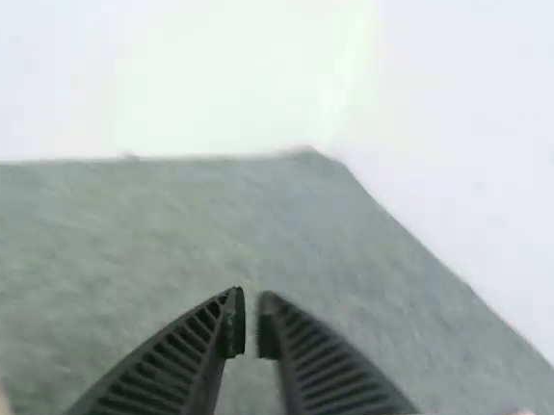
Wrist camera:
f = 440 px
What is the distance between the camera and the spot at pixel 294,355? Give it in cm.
9.7 centimeters.
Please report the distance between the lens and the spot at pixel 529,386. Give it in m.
0.361 meters.
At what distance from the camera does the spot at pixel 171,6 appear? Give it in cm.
45.6 centimeters.
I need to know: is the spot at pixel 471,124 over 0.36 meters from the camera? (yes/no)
Yes.
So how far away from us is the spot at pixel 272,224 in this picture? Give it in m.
0.466 meters.
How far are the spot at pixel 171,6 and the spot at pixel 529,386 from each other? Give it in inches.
19.1 inches.
